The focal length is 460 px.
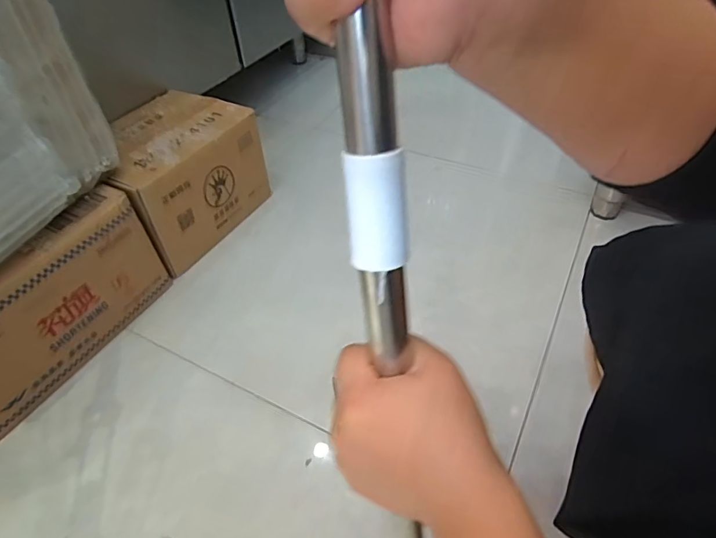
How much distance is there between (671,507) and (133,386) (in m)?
0.768

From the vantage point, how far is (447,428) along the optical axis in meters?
0.217

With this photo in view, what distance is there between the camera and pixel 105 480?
2.217 feet

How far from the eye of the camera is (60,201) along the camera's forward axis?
2.329ft

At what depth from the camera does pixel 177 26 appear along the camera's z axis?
1051 mm

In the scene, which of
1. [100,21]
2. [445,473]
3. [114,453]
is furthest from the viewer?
[100,21]

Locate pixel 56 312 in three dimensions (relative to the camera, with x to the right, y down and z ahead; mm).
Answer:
(-482, 69, 735)

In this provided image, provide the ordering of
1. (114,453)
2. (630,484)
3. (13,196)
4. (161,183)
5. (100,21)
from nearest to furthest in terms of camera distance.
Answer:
1. (630,484)
2. (13,196)
3. (114,453)
4. (161,183)
5. (100,21)

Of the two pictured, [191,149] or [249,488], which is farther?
[191,149]

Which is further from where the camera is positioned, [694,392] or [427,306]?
[427,306]

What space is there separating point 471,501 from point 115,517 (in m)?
0.626

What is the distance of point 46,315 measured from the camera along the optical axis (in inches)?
28.35

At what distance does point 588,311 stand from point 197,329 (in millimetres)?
662

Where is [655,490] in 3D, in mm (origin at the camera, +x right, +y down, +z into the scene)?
(232, 172, 358)

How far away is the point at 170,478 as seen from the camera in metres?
0.677

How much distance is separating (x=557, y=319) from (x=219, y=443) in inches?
25.36

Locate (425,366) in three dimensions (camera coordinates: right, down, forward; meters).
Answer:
(0.034, 0.049, 0.234)

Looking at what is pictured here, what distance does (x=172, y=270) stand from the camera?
0.942 m

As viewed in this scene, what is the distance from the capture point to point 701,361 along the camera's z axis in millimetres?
374

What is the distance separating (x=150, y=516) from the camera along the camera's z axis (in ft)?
2.117

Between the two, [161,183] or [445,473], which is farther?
[161,183]

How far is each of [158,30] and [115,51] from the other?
0.106 metres

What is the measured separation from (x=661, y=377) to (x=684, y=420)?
3.6 cm
